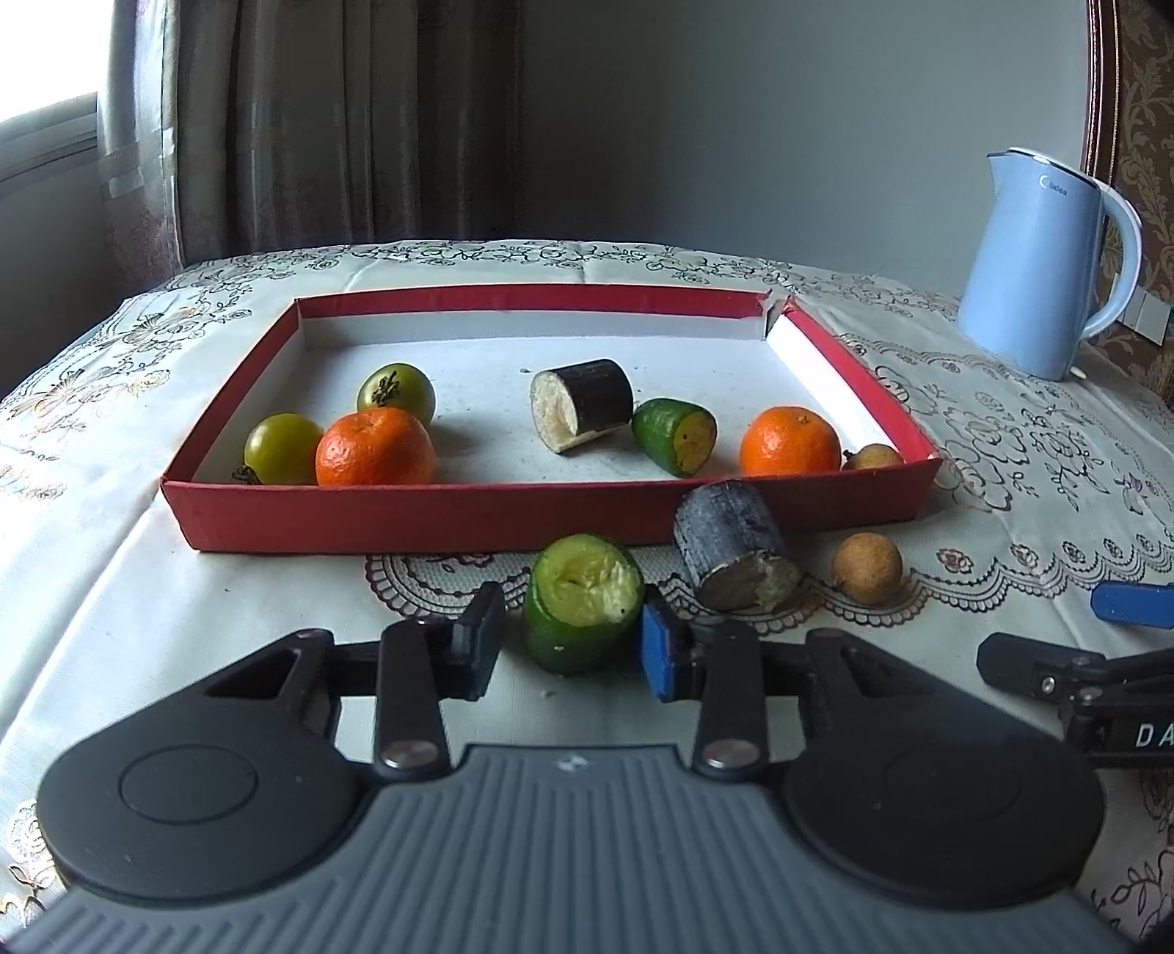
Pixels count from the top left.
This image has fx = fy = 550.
How many m is the green cucumber chunk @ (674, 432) from the camera along each axis? The axes are x right, y down, z forward; give signed x, y, z. Answer: 0.040, -0.013, 0.211
